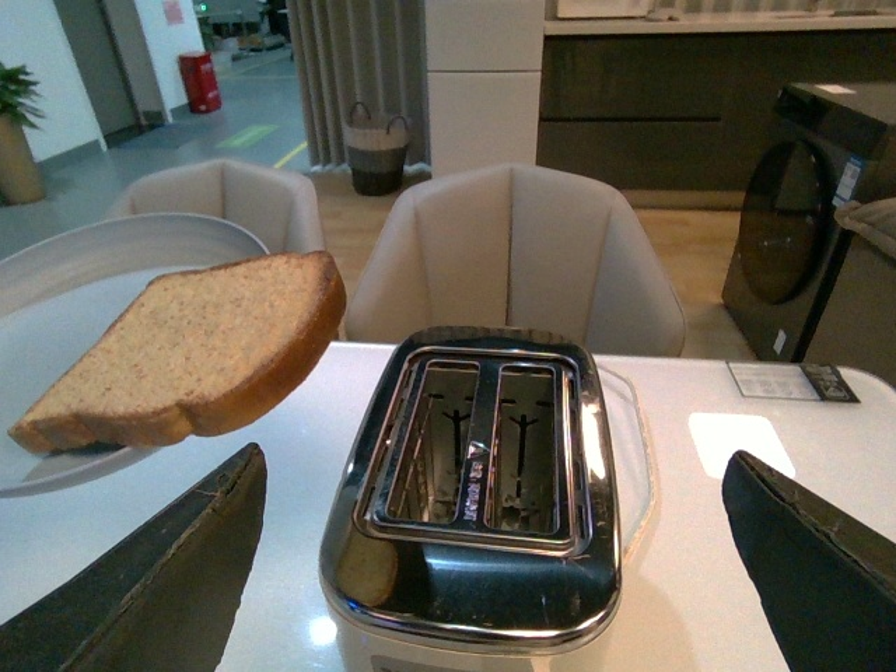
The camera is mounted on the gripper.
Can you see a dark washing machine? (yes/no) Yes.
Verify: width of the toaster seen at <478, 559> > 200mm? (yes/no) No.
Give a pixel on a plate, and its distance along the optical axis in mm. <86, 254>, 352mm
So how far away from us is the bread seen at <181, 359> in this picture? In mm, please. Tell me briefly. Somewhere near 238mm.
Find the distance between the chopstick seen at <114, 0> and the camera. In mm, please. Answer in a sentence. I can't spot any chopstick.
